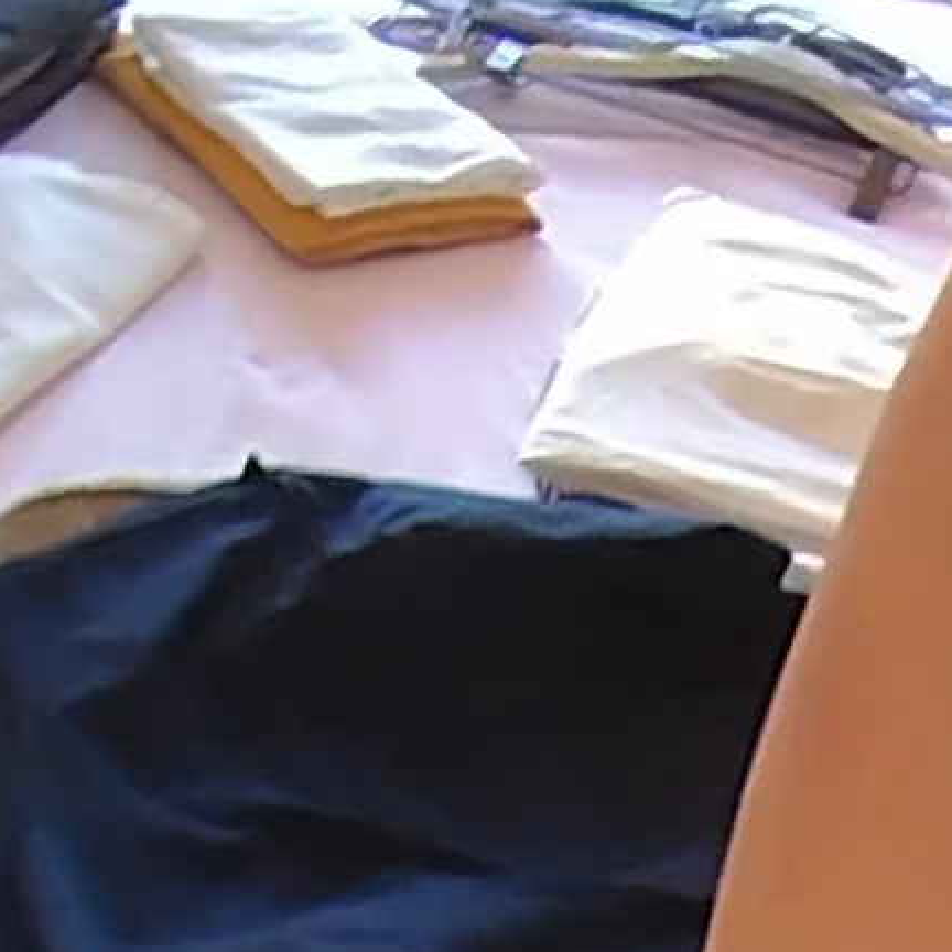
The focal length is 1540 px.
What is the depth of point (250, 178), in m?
0.902
